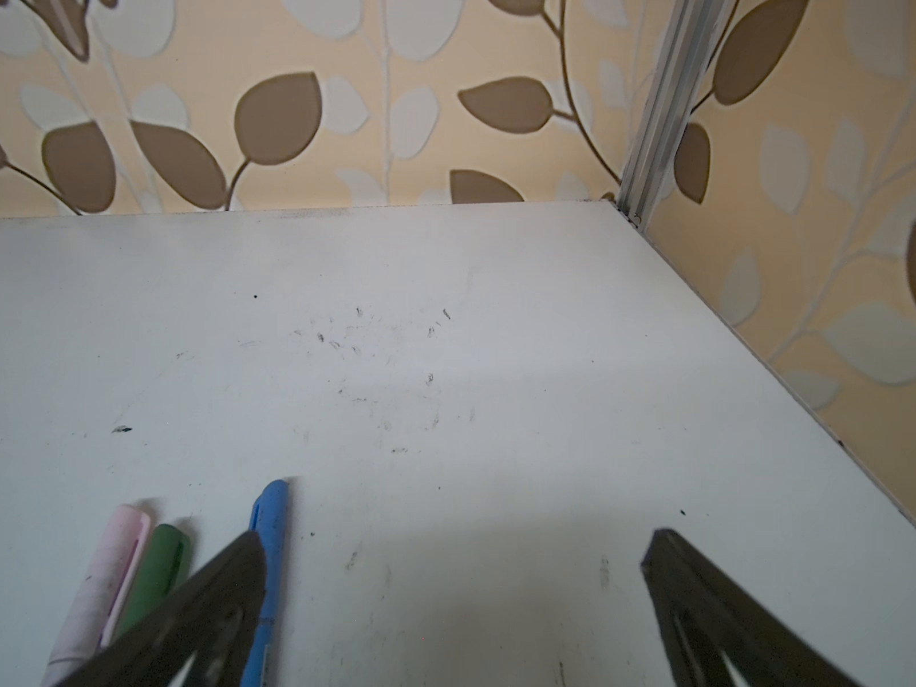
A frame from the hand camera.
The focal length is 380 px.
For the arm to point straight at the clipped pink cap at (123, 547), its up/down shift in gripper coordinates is 7.4 centimeters down.
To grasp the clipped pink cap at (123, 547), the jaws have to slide left.
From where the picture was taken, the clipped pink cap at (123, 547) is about 17.7 centimeters away.
